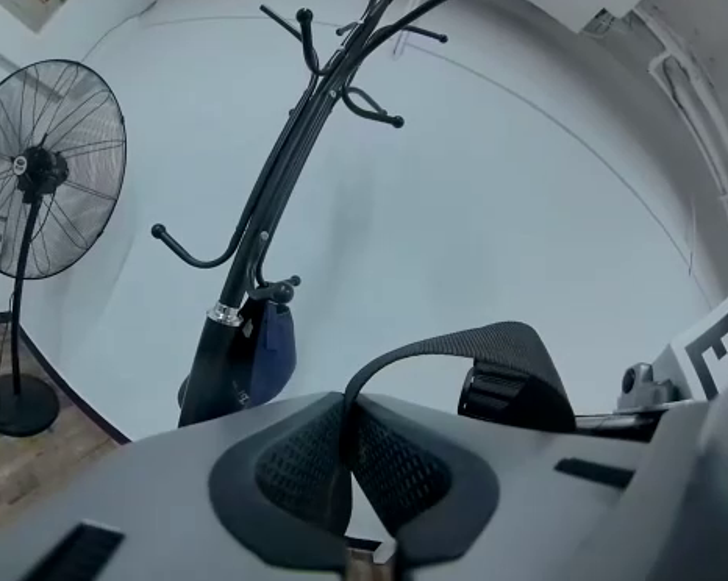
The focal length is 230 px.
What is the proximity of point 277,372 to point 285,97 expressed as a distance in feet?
3.429

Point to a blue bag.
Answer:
(263, 349)

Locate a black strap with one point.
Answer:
(461, 342)

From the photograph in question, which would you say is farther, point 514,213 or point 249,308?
point 514,213

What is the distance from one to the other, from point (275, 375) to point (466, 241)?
2.579ft

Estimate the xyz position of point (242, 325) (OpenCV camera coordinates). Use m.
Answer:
(-0.189, 0.057, 0.344)

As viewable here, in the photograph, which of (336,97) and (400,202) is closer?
(336,97)

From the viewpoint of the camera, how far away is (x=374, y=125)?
2.685ft

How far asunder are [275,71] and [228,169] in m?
0.547

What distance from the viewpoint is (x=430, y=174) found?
2.758 feet

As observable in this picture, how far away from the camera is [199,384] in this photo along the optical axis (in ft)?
1.024

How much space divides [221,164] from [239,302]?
2.484ft

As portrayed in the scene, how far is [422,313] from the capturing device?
32.72 inches

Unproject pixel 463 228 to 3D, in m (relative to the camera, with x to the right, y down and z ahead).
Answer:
(0.378, -0.230, 0.853)

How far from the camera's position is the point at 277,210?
33.1 cm

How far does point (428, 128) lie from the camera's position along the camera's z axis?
0.845m

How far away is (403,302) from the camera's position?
2.700 ft

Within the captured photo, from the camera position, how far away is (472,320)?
2.803ft
